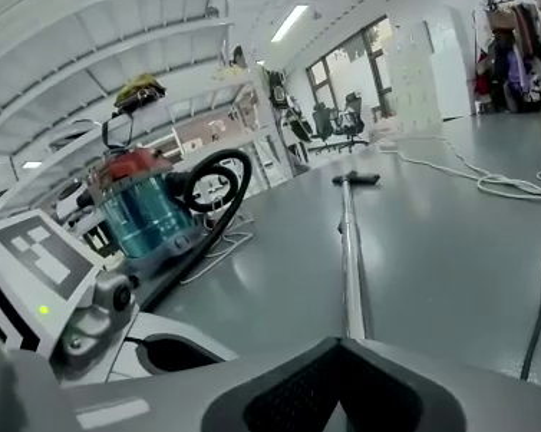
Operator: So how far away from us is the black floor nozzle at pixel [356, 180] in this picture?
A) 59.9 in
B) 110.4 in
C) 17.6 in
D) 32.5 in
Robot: D
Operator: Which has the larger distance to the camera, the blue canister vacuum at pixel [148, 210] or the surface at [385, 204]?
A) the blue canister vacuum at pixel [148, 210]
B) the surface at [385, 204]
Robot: A
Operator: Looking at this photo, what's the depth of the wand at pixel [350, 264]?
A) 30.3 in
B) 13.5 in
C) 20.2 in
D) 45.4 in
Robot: B
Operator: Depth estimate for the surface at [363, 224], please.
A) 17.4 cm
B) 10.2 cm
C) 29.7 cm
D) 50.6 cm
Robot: D
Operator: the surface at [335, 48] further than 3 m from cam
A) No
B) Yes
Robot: B
